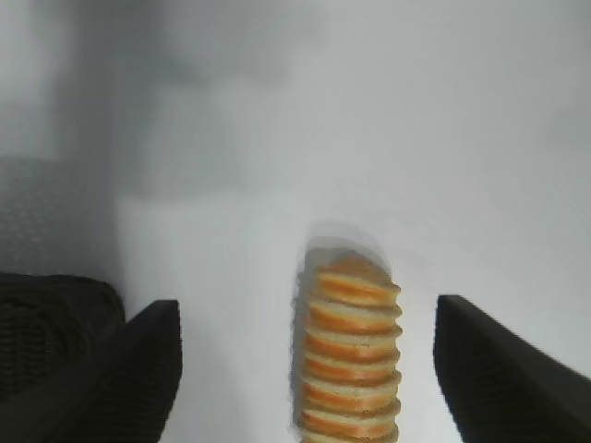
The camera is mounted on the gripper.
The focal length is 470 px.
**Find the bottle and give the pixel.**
No bottle in this image.

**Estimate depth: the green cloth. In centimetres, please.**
No green cloth visible.

